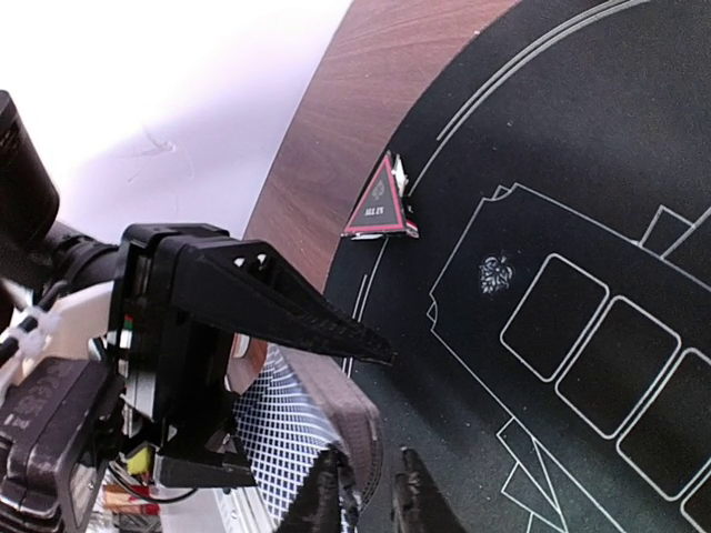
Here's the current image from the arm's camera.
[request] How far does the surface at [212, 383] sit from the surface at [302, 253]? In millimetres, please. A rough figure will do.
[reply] 182
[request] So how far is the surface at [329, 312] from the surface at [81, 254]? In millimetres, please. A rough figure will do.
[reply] 115
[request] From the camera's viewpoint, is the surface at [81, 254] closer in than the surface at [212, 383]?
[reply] yes
